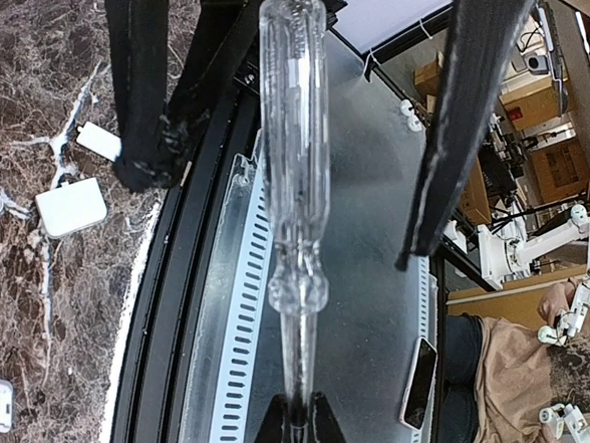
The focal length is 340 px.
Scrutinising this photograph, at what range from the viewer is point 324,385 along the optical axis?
1.233 ft

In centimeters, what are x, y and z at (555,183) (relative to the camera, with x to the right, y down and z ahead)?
(407.7, -60.4, 431.0)

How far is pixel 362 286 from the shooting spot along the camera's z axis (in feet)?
1.54

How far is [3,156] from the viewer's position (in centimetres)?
20.2

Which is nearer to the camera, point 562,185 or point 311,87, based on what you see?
point 311,87

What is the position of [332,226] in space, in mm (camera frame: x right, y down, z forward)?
(50, 7, 455)

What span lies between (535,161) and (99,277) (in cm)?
591.5

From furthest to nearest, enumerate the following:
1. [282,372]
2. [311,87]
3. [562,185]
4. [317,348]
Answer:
[562,185]
[317,348]
[282,372]
[311,87]

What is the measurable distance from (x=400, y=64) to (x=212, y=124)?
11.041 feet

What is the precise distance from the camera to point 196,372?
0.896ft

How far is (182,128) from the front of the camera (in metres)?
0.08

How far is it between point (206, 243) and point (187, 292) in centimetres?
5.0

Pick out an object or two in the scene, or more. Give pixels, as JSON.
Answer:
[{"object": "clear screwdriver", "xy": [295, 163]}]

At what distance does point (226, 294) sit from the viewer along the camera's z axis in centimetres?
31.6

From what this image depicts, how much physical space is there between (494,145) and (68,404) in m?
3.53

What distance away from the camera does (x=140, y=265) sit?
269 millimetres

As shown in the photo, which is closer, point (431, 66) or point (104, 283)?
point (104, 283)

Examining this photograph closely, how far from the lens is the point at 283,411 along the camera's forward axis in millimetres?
79
